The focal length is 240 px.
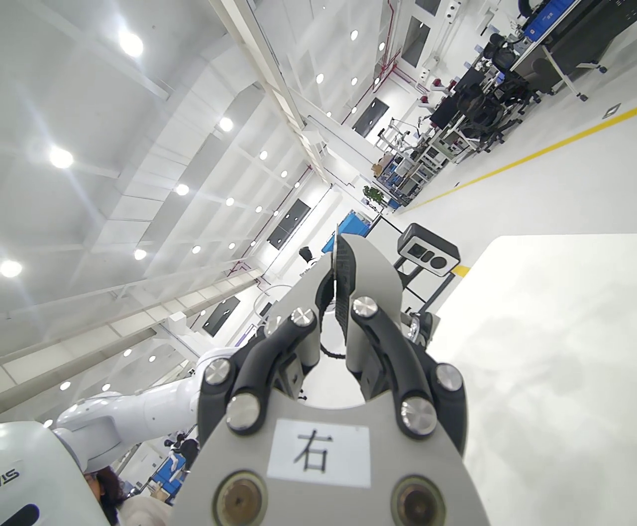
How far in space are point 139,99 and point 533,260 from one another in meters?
3.467

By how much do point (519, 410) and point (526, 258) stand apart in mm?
288

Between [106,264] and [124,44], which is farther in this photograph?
[106,264]

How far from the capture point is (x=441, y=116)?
3.652m

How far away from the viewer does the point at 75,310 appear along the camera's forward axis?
10.691 ft

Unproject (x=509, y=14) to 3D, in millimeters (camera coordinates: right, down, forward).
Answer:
(2136, -2800, 2515)

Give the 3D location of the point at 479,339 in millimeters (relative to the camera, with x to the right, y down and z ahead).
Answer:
(282, 159, 431)

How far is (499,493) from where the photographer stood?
0.245 metres

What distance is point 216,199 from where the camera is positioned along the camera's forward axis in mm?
4418

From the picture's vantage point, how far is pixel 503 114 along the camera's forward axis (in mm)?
3405

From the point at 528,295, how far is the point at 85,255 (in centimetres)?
434.2

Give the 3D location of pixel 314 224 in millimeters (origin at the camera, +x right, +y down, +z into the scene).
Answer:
(-275, -775, 6399)

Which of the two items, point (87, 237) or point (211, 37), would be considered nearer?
point (211, 37)

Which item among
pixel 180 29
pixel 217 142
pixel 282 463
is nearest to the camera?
pixel 282 463

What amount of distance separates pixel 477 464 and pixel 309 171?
21.784 feet

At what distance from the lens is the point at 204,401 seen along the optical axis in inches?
2.56

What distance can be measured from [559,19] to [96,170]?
4.471 meters

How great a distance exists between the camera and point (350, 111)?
6.281 meters

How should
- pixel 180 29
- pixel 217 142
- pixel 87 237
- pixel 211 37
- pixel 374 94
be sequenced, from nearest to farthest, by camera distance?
pixel 180 29 < pixel 211 37 < pixel 87 237 < pixel 217 142 < pixel 374 94

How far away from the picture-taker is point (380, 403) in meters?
0.064

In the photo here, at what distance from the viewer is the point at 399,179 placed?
526.3cm

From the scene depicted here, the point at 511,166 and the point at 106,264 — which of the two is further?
the point at 106,264

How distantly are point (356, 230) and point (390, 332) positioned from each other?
76.79 inches
